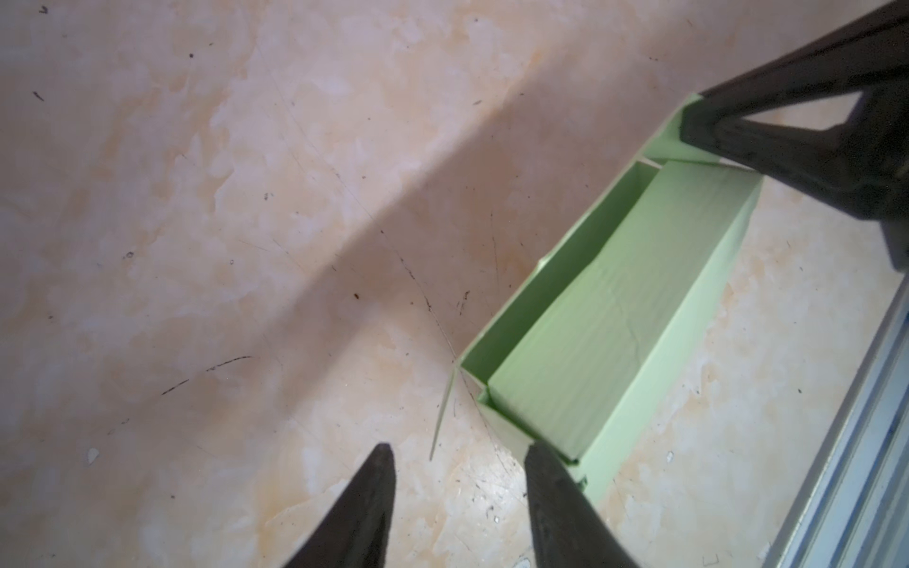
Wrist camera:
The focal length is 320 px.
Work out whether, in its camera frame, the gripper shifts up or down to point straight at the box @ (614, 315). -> up
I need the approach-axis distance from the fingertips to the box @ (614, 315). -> 4.3 cm
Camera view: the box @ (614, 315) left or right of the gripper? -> right
